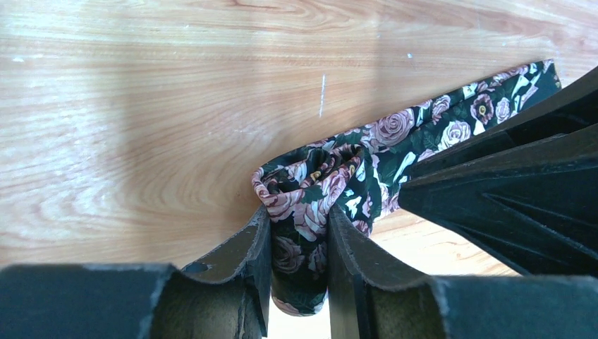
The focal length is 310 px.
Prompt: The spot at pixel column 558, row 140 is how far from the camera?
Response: 95 mm.

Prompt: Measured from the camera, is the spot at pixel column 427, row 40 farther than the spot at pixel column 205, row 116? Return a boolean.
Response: True

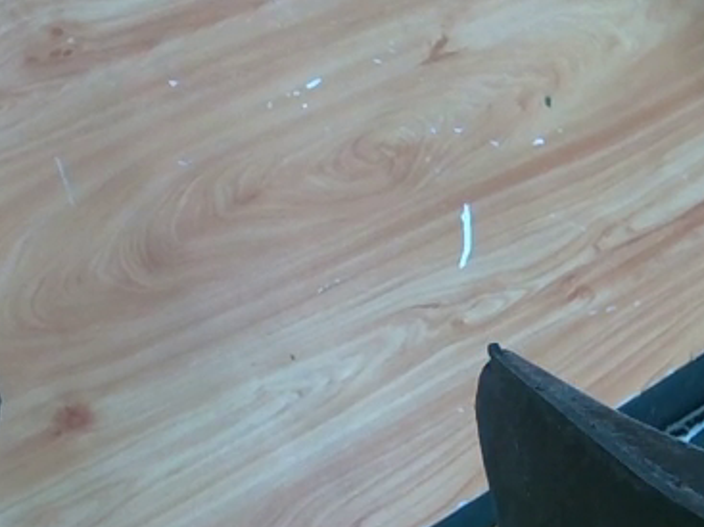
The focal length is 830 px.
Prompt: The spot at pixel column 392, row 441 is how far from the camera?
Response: 385 mm.

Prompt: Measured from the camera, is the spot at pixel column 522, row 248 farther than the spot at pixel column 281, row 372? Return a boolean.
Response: True

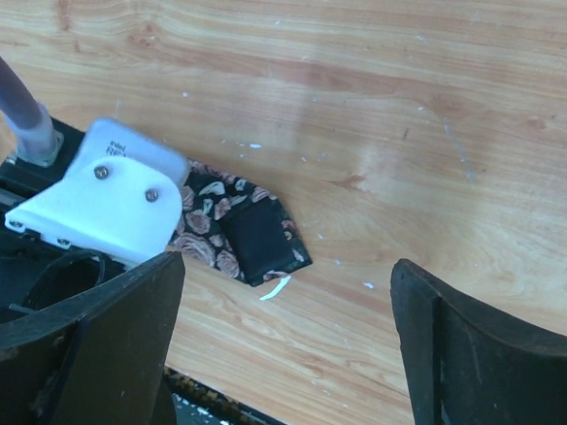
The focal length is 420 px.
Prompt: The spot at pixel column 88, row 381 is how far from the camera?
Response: 86 mm.

